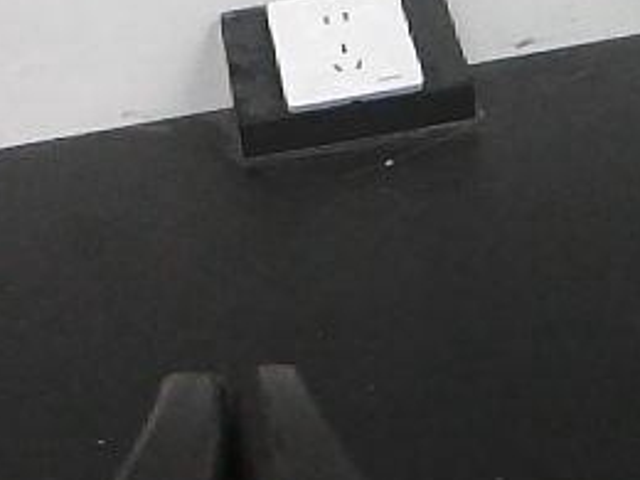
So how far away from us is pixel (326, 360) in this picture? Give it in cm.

55.5 centimeters

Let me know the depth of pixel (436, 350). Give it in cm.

55.0 centimeters

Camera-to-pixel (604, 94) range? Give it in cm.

76.2 centimeters

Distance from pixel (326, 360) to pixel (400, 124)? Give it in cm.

23.5 centimeters

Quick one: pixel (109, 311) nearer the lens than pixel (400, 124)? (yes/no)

yes

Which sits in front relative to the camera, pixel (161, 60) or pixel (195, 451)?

pixel (195, 451)

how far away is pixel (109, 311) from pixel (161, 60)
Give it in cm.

25.0 centimeters

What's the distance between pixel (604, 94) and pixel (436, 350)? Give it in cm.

28.2 centimeters

